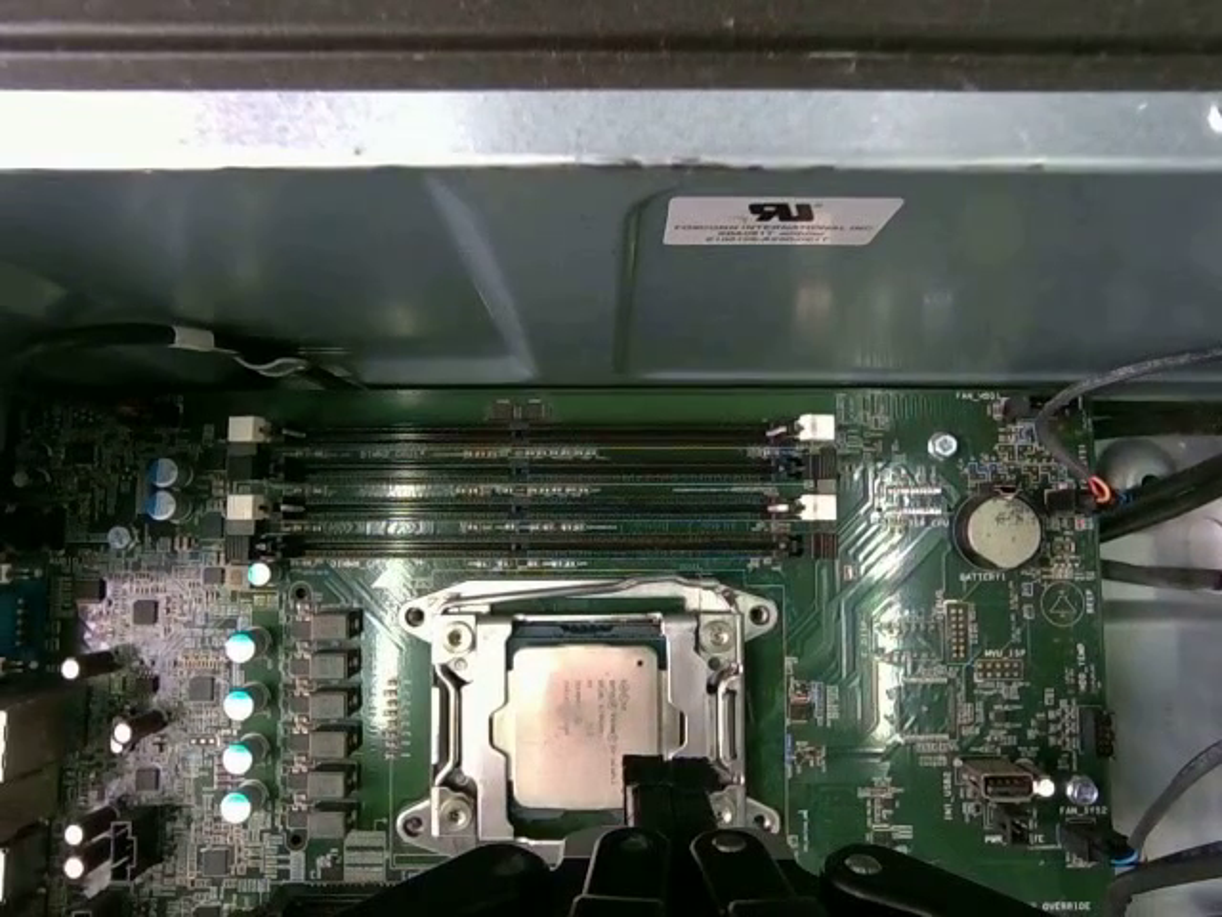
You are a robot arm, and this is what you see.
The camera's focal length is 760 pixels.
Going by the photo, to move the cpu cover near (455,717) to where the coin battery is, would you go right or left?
Right
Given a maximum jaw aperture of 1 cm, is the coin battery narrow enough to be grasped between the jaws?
No
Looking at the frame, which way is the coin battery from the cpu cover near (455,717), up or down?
Up
